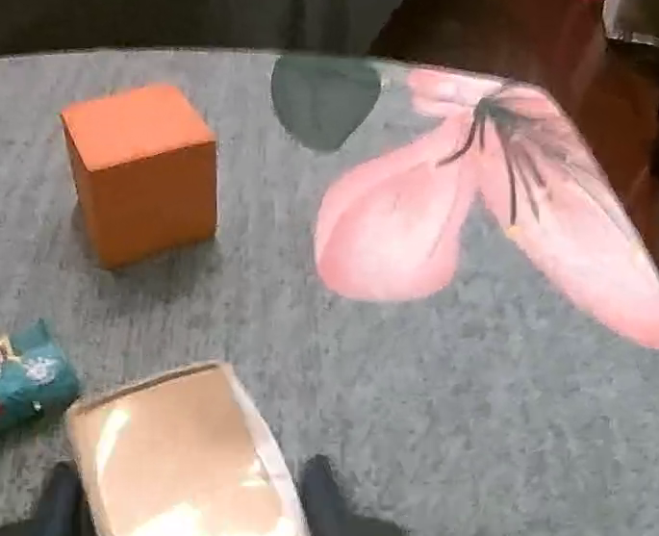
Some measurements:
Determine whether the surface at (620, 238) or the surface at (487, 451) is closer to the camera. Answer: The surface at (487, 451)
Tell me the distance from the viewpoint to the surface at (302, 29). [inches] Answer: 24 inches
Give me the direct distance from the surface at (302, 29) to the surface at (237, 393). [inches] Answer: 22 inches
